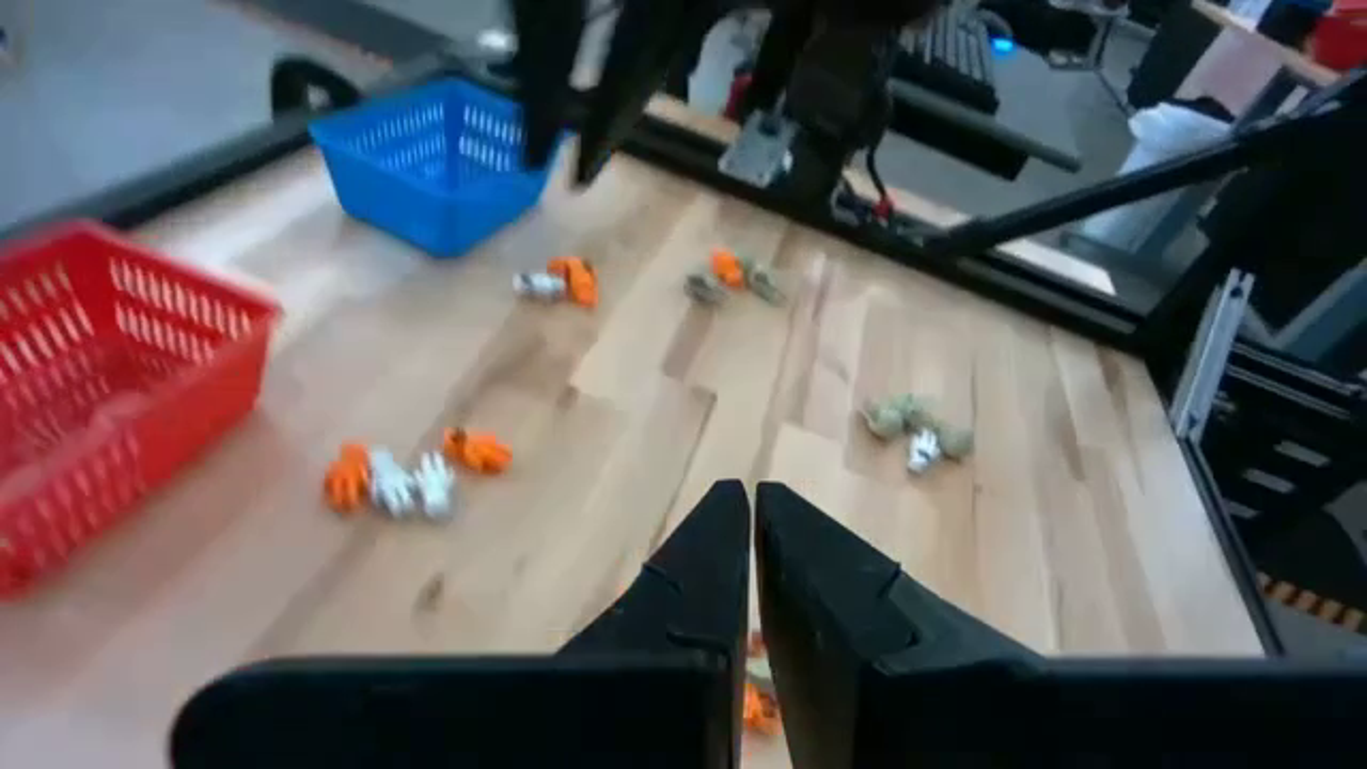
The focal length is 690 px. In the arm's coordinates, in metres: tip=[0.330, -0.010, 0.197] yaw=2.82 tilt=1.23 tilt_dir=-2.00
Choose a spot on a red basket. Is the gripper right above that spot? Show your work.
Red basket: pixel (135, 340)
Spot straight below the gripper: below the picture
Gap right in the picture ~ -0.242 m
Gap up in the picture ~ 0.208 m
Picture right, in the arm's axes = (cos(yaw), sin(yaw)) = (cos(2.82), sin(2.82)) = (-0.949, 0.316)
Picture up, in the arm's axes = (-sin(yaw), cos(yaw)) = (-0.316, -0.949)
Move = gap right * picture right + gap up * picture up = -0.242 * (-0.949, 0.316) + 0.208 * (-0.316, -0.949) = (0.164, -0.274) m
Target = tip + move = (0.330, -0.010) + (0.164, -0.274) = (0.494, -0.284) m
Distance to move = sqrt(0.164**2 + (-0.274)**2) = 0.319 m
Lined up (within 0.02 m)? 0.319 >= 0.02, so no
